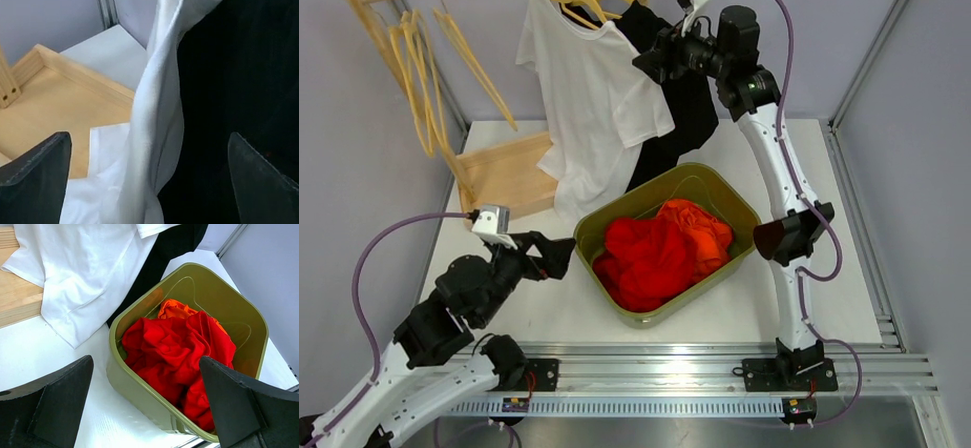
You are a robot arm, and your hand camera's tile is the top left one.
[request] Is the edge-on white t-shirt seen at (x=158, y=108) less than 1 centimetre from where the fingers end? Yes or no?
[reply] No
